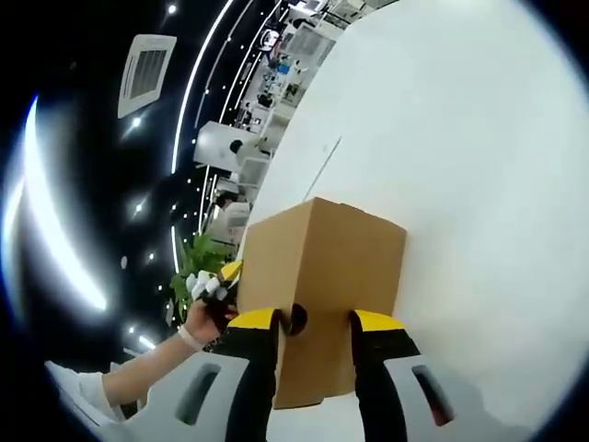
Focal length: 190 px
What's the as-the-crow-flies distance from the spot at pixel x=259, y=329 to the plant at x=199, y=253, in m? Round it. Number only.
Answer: 0.72
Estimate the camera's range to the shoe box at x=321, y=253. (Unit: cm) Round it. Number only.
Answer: 11
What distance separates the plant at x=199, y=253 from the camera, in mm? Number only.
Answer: 679
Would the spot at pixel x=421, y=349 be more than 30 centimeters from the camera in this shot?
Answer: No
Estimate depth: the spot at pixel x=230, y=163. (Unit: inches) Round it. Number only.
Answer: 208
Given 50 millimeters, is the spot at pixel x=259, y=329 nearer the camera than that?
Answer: No
